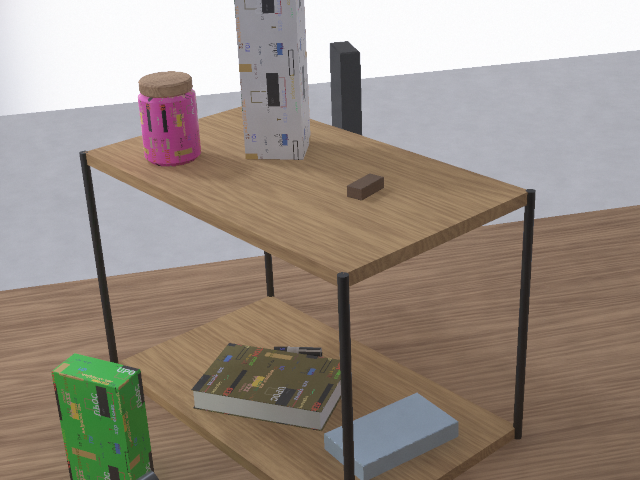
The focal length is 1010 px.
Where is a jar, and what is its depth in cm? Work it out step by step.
Pixel: (169, 118)
Opposite edges: (163, 72), (174, 165)
Size in the image = √((174 − 163)² + (165 − 72)²) = 94 px
Physical size ≈ 11.0 cm
Depth = focal length × physical size / size in the image = 1010 × 11.0 / 94 = 118.2 cm
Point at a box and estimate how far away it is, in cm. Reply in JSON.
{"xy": [394, 435], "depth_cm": 118.1}
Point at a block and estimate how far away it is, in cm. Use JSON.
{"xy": [365, 186], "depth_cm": 108.7}
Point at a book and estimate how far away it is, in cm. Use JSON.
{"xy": [271, 386], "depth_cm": 127.4}
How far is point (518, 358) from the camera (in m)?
1.181
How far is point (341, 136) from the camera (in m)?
1.276
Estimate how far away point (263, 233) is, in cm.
102.1
